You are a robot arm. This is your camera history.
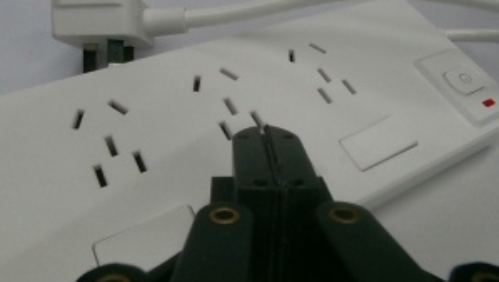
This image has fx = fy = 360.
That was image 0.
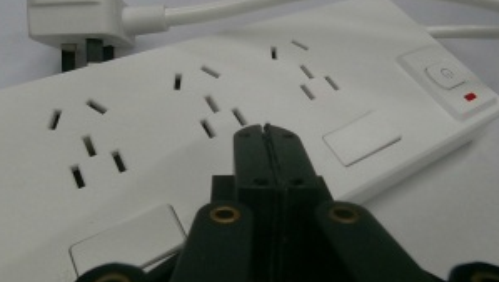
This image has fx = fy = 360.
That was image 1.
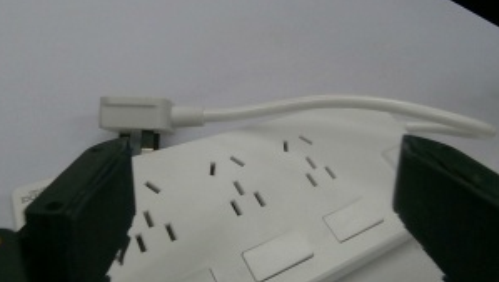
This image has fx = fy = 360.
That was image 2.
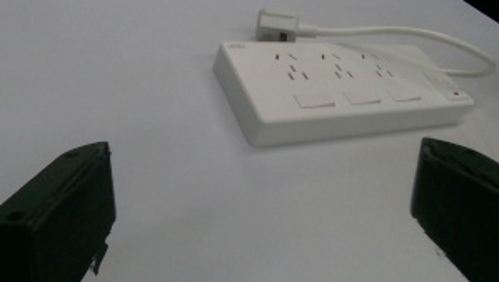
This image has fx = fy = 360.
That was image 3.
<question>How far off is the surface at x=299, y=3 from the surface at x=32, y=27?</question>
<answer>28.1 centimeters.</answer>
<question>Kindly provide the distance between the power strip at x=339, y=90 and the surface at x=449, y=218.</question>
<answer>20.1 centimeters.</answer>
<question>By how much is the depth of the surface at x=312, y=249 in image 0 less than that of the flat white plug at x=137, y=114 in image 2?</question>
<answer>9.9 centimeters.</answer>
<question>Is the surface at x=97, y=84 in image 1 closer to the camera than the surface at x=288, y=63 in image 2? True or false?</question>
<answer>True.</answer>
